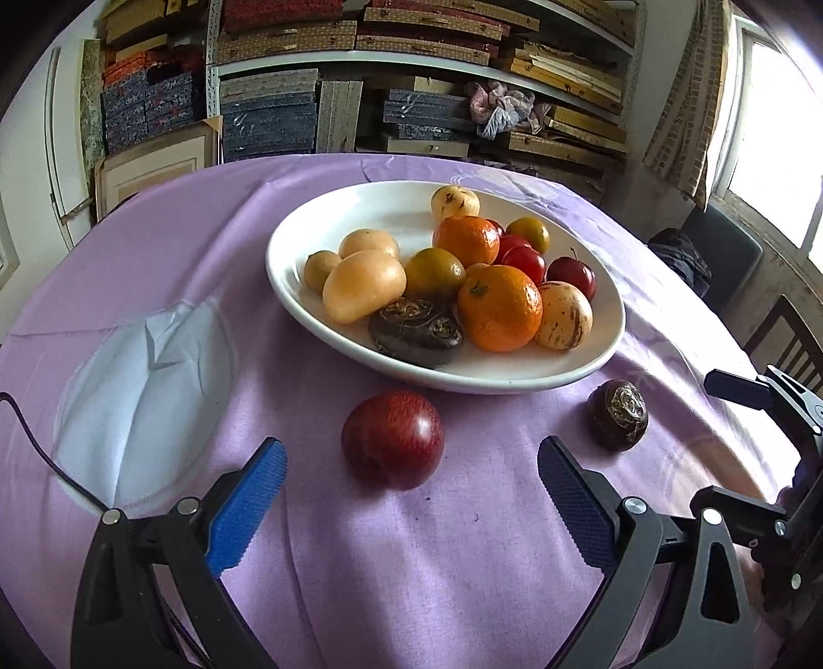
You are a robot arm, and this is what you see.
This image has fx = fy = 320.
If y coordinates were measured upward from the bottom edge of the photo, which of the dark fruit at column 392, row 433 or the orange fruit at column 498, row 303 would have the larger y?
the orange fruit
If two balls were rolled at equal speed straight from the camera, one to the small red tomato at column 524, row 259 and one to the dark fruit at column 392, row 433, which object would be hit later, the small red tomato at column 524, row 259 or the dark fruit at column 392, row 433?
the small red tomato
Imagine a barrier running down the right edge of the frame. Which would be nearer to it sideways, the dark fruit at column 392, row 433 or the small red tomato at column 524, row 259?
the small red tomato
To set a cup at the far right of the pair in the image, next to which object should it go, the dark fruit at column 392, row 433 or the small red tomato at column 524, row 259?
the small red tomato
If an ultrasonic sensor beside the lens pinged both, which echo would return last: the dark fruit at column 392, row 433 or the small red tomato at column 524, row 259?
the small red tomato
